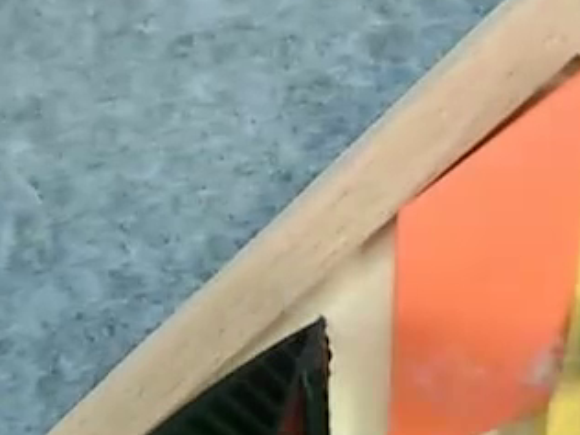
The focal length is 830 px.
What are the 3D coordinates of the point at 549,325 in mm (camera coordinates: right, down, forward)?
(38, 16, 118)

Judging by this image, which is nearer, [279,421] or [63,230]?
[279,421]

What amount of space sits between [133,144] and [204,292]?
25 mm

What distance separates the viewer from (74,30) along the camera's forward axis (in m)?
0.120

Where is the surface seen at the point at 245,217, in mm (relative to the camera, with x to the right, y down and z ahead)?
(-7, 0, 129)

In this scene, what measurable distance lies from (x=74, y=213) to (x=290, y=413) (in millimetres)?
47

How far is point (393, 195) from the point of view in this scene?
118mm

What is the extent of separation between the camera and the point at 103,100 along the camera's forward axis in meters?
0.124

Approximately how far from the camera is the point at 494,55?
107 millimetres

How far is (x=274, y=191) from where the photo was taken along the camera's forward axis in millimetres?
127

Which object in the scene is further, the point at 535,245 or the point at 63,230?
the point at 63,230

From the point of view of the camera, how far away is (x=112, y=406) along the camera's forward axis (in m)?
0.138

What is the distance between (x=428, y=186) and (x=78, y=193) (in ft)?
0.177

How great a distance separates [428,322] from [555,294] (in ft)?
0.062

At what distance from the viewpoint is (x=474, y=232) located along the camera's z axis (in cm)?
11.5

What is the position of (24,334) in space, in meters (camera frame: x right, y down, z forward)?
(-0.044, 0.020, 0.143)

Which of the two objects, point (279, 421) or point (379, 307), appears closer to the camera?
point (279, 421)

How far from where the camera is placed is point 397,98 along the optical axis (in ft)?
0.388

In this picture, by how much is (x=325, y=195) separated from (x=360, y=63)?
1.9cm

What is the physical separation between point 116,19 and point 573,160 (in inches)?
2.59

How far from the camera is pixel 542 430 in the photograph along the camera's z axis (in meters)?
0.128
